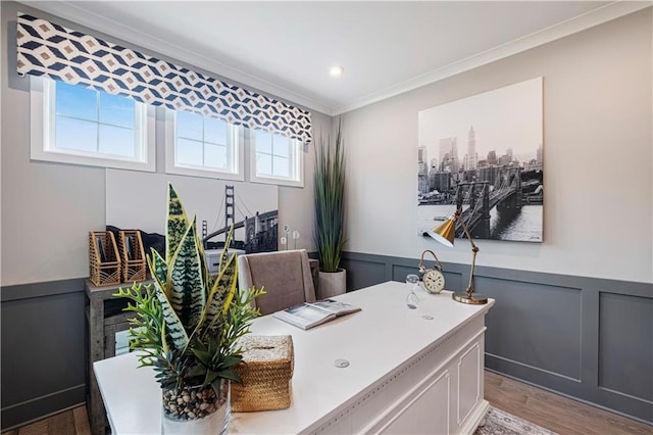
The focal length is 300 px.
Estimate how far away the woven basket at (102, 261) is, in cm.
193.7
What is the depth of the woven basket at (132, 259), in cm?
202.9
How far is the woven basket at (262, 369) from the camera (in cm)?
76.2
